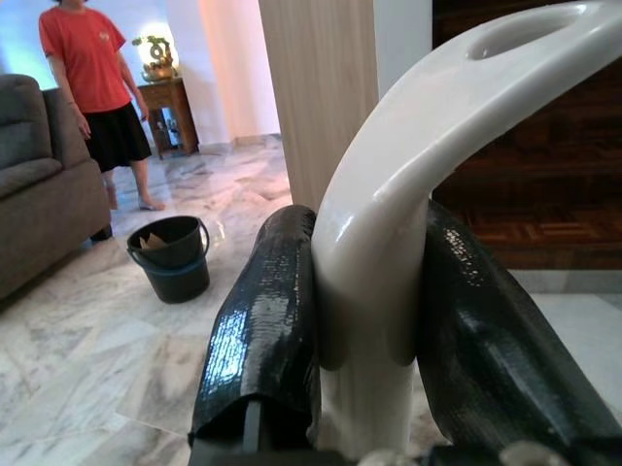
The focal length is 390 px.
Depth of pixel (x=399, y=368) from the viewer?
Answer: ~8.0 cm
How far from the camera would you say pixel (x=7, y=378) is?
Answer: ~132.1 cm
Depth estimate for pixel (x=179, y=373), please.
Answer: ~121.9 cm
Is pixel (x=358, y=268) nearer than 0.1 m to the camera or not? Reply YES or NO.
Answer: YES
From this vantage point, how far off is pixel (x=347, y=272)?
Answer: ~6.3 cm
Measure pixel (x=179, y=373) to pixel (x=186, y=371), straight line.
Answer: ~2.1 cm
